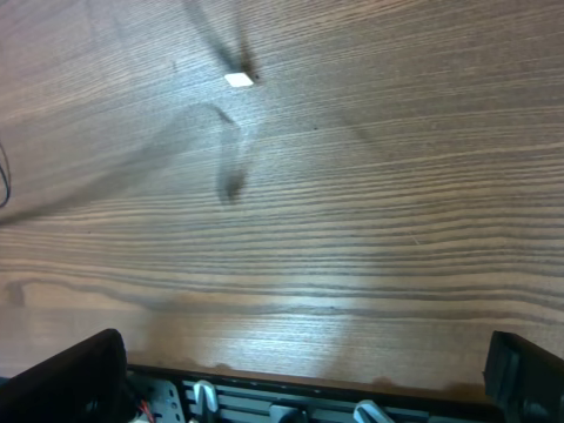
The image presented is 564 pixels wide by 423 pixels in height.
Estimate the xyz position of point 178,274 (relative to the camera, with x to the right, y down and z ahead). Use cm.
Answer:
(-12.3, 7.5, 46.6)

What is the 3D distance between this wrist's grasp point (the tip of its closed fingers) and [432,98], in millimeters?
263

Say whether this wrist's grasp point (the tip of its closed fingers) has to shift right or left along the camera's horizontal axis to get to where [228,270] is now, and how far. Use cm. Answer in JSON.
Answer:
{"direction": "left", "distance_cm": 6.6}

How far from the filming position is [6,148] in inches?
21.95

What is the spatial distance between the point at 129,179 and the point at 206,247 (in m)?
0.126

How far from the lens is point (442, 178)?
1.004 ft

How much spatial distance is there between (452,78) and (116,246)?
43.1cm

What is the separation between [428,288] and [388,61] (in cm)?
19.9

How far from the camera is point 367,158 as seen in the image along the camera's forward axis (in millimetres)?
331

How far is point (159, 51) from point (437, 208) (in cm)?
31.9

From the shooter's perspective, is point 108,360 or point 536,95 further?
point 536,95

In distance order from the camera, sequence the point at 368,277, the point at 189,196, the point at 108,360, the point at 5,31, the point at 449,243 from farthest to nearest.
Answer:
the point at 5,31
the point at 189,196
the point at 368,277
the point at 449,243
the point at 108,360

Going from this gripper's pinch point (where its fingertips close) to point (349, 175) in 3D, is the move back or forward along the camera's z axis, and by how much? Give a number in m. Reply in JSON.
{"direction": "forward", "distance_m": 0.247}

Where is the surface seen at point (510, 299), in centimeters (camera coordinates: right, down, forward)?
(19.1, 7.3, 30.3)

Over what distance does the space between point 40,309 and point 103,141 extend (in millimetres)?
321

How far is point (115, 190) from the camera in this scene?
1.574 feet

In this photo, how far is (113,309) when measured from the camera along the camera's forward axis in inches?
21.13

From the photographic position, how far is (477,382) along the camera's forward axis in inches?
13.08

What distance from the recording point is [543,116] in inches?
10.39

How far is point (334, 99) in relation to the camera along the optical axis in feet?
1.089

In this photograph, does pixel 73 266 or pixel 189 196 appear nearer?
pixel 189 196

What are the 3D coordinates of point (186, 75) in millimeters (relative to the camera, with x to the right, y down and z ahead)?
(-97, -138, 395)

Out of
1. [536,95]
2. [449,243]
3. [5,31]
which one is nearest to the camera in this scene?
[536,95]

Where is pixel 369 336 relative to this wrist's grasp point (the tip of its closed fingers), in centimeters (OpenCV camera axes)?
(7.9, 8.9, 27.6)

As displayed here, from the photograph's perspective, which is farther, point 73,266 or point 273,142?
point 73,266

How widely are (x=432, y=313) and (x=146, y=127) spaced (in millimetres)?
356

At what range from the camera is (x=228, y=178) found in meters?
0.401
